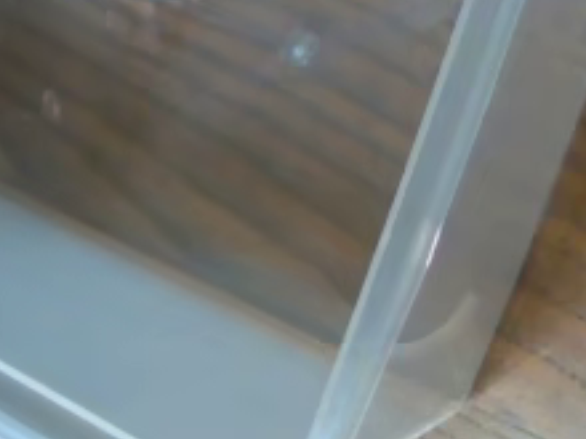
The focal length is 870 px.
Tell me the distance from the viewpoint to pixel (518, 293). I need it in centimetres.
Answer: Depth: 22.6 cm.
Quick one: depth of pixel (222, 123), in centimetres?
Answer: 28.1 cm.
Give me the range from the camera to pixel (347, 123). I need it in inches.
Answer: I'd say 10.1 in.
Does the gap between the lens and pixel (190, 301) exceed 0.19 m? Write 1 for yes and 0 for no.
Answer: 1
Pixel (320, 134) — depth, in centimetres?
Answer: 26.2 cm.
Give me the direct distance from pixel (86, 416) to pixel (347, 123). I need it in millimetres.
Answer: ~113 mm
